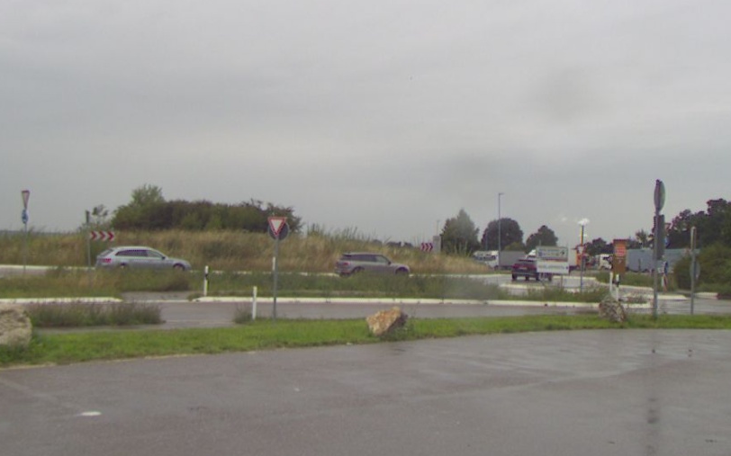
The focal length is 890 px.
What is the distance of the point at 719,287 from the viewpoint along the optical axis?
160 feet

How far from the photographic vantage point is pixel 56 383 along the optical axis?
8488 millimetres

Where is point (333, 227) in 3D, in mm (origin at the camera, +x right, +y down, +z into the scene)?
(-2782, -85, 73270)

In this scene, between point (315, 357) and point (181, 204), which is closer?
point (315, 357)

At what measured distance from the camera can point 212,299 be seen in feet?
109

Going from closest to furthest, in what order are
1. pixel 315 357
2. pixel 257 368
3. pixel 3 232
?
pixel 257 368, pixel 315 357, pixel 3 232

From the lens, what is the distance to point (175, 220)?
6629cm

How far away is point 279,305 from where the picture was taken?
31955 millimetres

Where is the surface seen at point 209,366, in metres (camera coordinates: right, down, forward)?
(-1.77, 1.50, 9.88)

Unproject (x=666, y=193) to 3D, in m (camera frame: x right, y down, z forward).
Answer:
(6.10, -0.67, 18.89)

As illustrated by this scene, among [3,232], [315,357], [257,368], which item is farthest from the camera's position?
[3,232]

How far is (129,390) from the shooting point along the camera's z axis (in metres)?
8.20

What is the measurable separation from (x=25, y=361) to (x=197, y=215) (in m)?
57.0

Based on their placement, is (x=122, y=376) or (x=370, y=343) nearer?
(x=122, y=376)

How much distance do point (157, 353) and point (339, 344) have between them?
267cm

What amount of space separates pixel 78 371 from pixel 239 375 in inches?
67.3

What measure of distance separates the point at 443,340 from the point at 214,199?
57450mm

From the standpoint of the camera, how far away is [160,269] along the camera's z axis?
129ft

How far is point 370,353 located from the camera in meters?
11.6

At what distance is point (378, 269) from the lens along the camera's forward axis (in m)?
42.1

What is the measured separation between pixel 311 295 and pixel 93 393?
2680 centimetres

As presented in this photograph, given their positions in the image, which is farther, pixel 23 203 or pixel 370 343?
pixel 23 203

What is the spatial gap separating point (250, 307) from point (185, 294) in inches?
302
